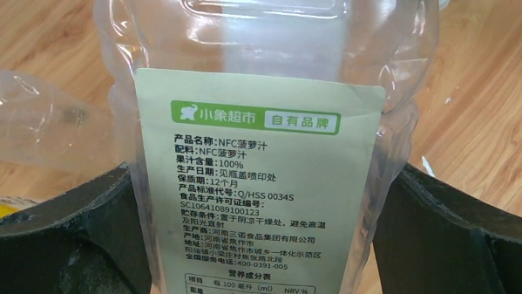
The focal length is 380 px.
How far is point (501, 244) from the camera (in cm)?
6.2
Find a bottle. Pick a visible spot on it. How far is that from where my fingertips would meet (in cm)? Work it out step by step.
Where the fingertips would meet: pixel (269, 147), depth ≈ 14.9 cm
Bottle: pixel (10, 116), depth ≈ 23.6 cm
Ahead = object depth - fingertip depth = 23.6 - 14.9 = 8.7 cm
Right of the fingertips ≈ -16.4 cm
Down from the fingertips ≈ -0.9 cm
Total distance = √(ahead² + right² + down²) = √(8.7² + (-16.4)² + (-0.9)²) = 18.6 cm
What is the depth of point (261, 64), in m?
0.072
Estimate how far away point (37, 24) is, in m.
0.500
